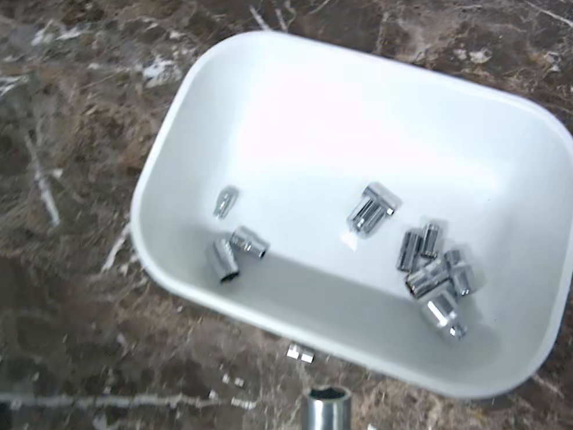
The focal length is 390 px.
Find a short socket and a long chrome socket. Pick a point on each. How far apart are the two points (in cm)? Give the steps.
Short socket: at (218, 253), depth ≈ 27.3 cm
Long chrome socket: at (439, 301), depth ≈ 25.2 cm
Difference in the image plane ≈ 15.0 cm
Depth difference = 27.3 − 25.2 = 2.1 cm
Distance = √(difference in the image plane² + depth difference²) = √(15.0² + 2.1²) = 15.1 cm
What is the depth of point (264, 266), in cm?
28.1
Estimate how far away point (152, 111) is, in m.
0.322
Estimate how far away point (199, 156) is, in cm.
28.0
